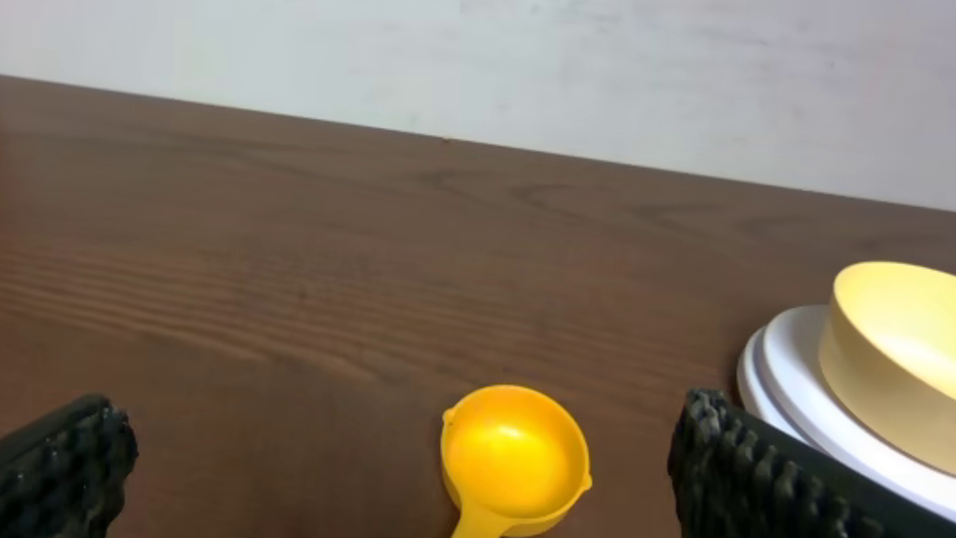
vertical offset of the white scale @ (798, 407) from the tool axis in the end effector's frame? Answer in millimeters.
In the gripper frame, the vertical correction needed to align with the white scale @ (798, 407) is 135 millimetres down.
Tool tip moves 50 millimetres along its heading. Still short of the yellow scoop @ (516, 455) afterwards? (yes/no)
yes
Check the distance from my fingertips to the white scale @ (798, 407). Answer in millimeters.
About 279 millimetres.
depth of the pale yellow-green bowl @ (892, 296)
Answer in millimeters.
Looks like 317 millimetres.
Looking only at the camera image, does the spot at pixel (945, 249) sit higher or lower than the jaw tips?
The spot at pixel (945, 249) is higher in the camera image.
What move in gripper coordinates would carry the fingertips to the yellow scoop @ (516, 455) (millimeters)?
In gripper coordinates, the offset from the fingertips to the yellow scoop @ (516, 455) is 51 millimetres to the right, 147 millimetres down and 129 millimetres forward.
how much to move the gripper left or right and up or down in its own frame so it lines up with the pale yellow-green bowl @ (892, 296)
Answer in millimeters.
It's 267 millimetres to the right and 102 millimetres down in the gripper's frame.
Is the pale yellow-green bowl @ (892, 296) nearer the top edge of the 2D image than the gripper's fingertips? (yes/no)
Yes.
